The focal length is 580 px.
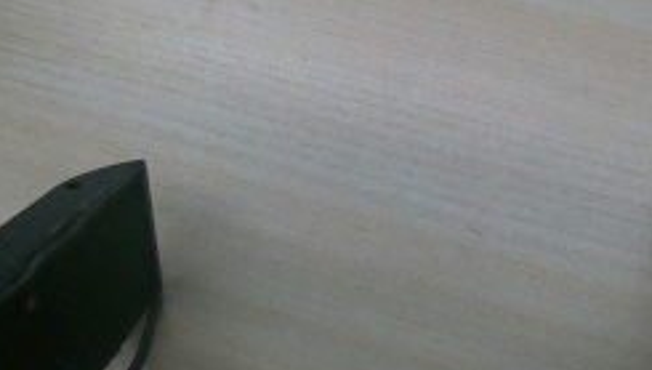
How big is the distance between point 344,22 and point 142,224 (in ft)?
0.20

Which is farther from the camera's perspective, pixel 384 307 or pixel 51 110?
pixel 51 110

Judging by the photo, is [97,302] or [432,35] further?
[432,35]

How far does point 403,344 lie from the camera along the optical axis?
0.305ft

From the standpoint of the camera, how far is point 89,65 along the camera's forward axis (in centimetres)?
12.0

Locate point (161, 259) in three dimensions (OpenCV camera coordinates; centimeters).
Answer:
(-2.8, 1.2, 10.3)

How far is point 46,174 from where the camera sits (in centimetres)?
11.1

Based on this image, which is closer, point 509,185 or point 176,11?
point 509,185

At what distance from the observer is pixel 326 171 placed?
10.6 cm

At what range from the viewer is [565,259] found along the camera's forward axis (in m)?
0.10

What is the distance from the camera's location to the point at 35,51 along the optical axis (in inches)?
4.83

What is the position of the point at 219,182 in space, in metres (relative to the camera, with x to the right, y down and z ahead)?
(-0.019, -0.001, 0.107)

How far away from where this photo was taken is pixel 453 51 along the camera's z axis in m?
0.11

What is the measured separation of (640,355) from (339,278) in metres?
0.05

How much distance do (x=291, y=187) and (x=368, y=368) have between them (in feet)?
0.11

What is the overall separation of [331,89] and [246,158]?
2.1cm

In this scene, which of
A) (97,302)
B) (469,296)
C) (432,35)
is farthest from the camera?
(432,35)

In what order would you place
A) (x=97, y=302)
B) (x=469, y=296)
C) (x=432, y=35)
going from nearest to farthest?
1. (x=97, y=302)
2. (x=469, y=296)
3. (x=432, y=35)

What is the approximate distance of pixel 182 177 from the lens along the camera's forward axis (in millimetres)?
108

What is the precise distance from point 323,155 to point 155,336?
4.1 cm

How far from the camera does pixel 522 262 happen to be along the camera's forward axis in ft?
0.32

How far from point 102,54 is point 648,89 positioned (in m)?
0.11

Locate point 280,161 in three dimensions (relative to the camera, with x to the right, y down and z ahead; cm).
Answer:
(-0.8, -0.5, 10.8)
